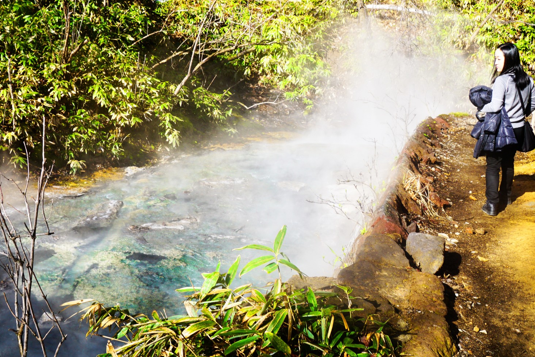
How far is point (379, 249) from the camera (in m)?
3.23
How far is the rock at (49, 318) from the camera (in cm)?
369.7
